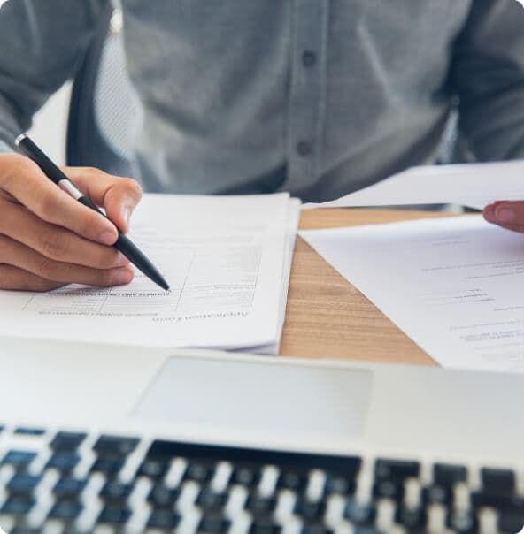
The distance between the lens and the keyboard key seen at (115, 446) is 0.428 m.
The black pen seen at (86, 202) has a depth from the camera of 0.596 m.
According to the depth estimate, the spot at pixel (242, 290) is 0.572 m from the camera.
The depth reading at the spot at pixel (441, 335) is 0.530 m.
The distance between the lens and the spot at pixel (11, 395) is 0.471 m.
